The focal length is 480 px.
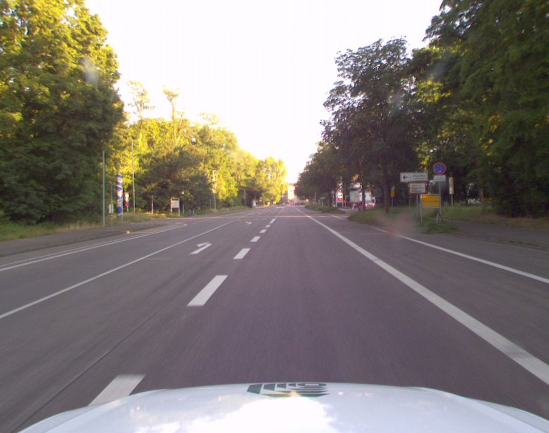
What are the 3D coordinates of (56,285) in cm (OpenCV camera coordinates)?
(-454, 141, 1021)

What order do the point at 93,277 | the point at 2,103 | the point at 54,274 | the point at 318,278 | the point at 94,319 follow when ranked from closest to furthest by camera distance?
the point at 94,319 < the point at 318,278 < the point at 93,277 < the point at 54,274 < the point at 2,103

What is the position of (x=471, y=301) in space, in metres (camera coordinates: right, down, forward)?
(3.00, 1.28, 7.39)

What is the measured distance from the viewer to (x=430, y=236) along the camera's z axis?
70.7 feet

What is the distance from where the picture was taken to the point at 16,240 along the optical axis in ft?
86.3

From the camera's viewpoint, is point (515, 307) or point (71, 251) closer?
point (515, 307)

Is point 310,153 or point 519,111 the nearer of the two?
point 519,111

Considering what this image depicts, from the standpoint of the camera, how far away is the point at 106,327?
6379 mm

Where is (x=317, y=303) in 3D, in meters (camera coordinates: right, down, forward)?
(0.65, 1.30, 7.41)

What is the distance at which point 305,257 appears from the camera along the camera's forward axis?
13596 millimetres

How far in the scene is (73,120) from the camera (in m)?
33.1

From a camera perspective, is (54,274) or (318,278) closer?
(318,278)

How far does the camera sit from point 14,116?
29.8m

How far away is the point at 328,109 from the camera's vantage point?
32185 millimetres

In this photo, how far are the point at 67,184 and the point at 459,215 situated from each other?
94.0 feet

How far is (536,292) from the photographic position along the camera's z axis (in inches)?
324

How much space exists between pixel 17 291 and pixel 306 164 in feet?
206

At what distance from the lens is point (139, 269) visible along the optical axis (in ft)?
39.8

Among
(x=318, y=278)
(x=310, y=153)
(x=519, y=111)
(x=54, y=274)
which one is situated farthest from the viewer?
(x=310, y=153)

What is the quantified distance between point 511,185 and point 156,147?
2294 inches

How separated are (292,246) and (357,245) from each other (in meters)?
2.36

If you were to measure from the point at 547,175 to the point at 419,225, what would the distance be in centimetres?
666

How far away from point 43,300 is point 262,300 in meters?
4.02
